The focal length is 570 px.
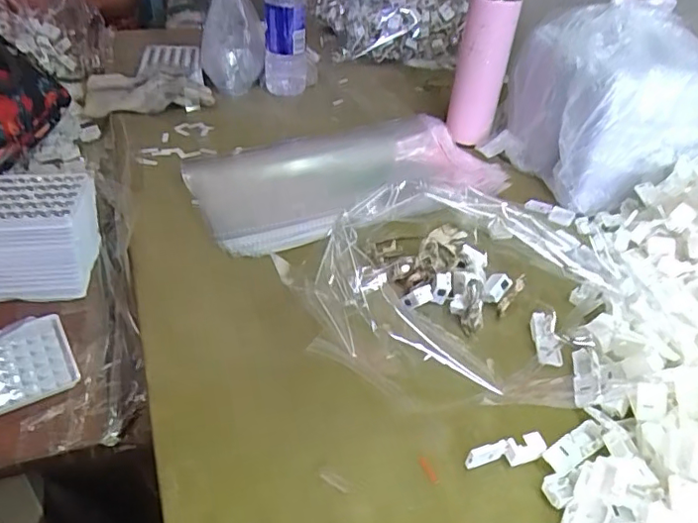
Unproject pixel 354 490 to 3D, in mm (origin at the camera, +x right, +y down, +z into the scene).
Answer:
(4, 149, 367)

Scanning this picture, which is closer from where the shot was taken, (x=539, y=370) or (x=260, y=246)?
(x=539, y=370)

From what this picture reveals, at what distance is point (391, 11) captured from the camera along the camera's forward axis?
3.208 feet

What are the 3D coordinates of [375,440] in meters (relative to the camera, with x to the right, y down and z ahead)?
(0.019, 0.127, 0.400)

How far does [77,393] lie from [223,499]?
0.18 meters

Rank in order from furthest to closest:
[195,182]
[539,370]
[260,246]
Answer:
[195,182] → [260,246] → [539,370]

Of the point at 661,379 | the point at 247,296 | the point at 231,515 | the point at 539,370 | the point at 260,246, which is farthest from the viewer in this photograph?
the point at 260,246

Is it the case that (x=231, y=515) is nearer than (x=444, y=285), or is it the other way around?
(x=231, y=515)

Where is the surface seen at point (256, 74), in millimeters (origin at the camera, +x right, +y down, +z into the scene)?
(-146, -295, 893)

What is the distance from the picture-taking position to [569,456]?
39.5 cm

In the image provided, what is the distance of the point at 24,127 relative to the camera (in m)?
0.70

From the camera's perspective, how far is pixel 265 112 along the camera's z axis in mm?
879

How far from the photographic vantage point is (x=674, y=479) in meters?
0.35

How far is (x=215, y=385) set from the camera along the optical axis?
433 mm

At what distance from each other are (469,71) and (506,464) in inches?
20.09

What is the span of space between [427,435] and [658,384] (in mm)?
173

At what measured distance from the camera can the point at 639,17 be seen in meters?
0.61

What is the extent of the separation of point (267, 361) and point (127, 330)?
6.06 inches

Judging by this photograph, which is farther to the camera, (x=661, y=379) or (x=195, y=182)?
(x=195, y=182)

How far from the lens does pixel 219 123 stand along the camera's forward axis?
2.544 ft

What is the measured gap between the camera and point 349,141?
2.399ft

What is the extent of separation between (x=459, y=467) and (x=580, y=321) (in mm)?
179

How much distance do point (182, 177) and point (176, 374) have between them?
0.29m
